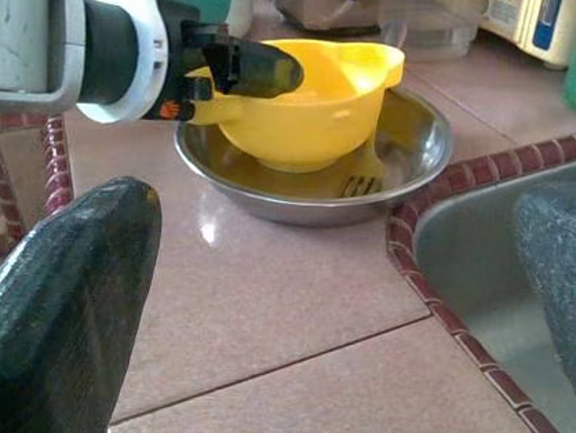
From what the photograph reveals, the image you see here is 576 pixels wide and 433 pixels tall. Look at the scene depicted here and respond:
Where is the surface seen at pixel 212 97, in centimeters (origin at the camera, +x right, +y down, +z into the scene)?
(-3.8, -6.1, 28.1)

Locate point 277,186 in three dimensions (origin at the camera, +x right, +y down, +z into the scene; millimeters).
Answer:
(-6, -18, 328)

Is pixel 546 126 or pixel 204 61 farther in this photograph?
pixel 546 126

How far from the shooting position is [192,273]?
0.896 ft

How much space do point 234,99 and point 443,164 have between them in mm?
117

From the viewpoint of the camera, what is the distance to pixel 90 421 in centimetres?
7.2

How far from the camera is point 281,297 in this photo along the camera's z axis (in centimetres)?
26.1

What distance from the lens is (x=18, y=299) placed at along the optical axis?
0.204 ft

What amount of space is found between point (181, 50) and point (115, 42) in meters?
0.036

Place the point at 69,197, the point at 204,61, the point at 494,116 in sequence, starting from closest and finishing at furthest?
the point at 204,61 < the point at 69,197 < the point at 494,116

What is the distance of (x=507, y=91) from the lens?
0.434m

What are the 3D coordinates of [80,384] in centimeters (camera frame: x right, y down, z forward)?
(-2.5, 2.0, 6.8)

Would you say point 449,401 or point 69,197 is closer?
point 449,401

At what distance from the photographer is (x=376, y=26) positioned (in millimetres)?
526

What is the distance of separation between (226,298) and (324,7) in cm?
34.1

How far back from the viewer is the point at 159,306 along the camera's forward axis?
0.256 metres

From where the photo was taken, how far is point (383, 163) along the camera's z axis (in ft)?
1.125

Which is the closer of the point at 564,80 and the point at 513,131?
the point at 513,131

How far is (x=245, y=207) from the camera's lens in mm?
303

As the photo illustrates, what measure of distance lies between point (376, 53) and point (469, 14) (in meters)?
0.165

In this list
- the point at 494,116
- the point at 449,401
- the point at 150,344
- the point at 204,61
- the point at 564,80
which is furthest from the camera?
the point at 564,80

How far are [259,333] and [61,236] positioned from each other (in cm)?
18.0

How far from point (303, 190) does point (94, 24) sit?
150mm
